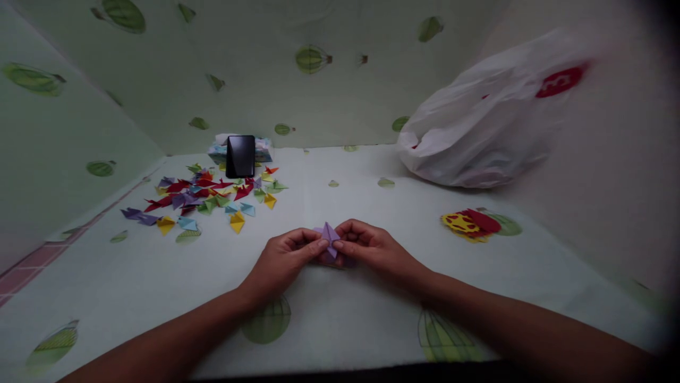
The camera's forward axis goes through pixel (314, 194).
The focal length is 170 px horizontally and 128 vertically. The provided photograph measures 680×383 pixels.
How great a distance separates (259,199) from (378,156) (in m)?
0.410

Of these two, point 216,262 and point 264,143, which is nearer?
point 216,262

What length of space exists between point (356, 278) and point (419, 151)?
34.9 cm

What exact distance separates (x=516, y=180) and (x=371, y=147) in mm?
375

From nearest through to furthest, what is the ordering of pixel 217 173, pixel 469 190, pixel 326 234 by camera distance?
1. pixel 326 234
2. pixel 469 190
3. pixel 217 173

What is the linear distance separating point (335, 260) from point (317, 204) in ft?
0.579

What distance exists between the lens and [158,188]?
41.7cm

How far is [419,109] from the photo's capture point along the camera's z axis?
0.369 meters

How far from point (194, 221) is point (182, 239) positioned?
1.85 inches

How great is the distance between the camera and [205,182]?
1.449ft

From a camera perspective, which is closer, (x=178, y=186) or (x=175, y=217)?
(x=175, y=217)

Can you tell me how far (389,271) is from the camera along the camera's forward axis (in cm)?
18.2

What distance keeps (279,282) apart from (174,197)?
36.3 centimetres

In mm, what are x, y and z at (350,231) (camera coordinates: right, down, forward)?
(52, 72, 242)

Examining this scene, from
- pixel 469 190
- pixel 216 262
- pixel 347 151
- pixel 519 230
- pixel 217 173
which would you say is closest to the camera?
pixel 216 262

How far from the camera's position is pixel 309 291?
0.783 ft

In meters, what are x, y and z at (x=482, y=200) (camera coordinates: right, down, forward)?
(0.378, 0.017, 0.370)

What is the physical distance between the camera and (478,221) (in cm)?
32.0

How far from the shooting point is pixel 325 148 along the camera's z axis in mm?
584

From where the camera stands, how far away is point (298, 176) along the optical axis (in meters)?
0.459

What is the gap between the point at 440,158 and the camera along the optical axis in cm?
38.1

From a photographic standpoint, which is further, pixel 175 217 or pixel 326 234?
pixel 175 217

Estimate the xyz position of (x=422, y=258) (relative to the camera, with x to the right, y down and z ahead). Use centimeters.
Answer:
(18.5, 14.4, 28.1)
